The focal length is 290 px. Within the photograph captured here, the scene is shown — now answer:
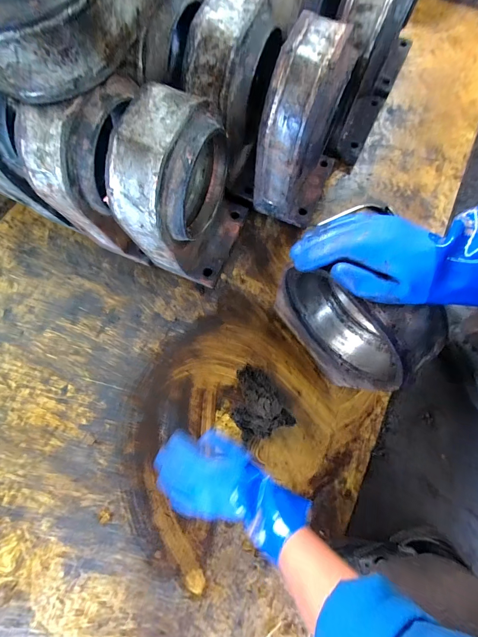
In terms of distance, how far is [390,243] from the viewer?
0.295 m

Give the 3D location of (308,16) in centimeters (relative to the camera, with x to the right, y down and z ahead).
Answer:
(10.7, -46.2, 44.9)

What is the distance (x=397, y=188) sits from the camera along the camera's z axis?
0.751 meters

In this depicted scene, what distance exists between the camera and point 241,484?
44.8cm

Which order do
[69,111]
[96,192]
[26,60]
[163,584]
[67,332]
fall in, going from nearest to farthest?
[26,60] → [69,111] → [96,192] → [163,584] → [67,332]

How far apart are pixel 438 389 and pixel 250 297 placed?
17.35 inches

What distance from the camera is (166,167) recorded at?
0.384 m

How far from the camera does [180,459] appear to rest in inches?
19.29

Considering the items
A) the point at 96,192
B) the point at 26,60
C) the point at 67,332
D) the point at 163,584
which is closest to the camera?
the point at 26,60

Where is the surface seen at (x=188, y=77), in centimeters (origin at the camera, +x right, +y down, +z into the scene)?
(-8.2, -39.0, 47.4)

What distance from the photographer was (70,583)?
52.6 centimetres

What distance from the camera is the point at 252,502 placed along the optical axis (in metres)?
0.440

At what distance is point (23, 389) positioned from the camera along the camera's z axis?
1.996 ft

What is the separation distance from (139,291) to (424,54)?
1174 millimetres

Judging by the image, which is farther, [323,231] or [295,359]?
[295,359]

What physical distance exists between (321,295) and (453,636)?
41.3 centimetres

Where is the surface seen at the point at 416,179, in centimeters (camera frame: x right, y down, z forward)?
(46.4, -36.4, 76.6)

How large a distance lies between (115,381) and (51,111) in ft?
1.522

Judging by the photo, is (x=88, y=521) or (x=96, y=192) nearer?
(x=96, y=192)

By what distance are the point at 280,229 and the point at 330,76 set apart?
31.8 cm

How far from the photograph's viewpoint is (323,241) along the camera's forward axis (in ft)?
1.086

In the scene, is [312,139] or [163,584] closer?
[312,139]

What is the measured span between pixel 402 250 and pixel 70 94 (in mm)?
457
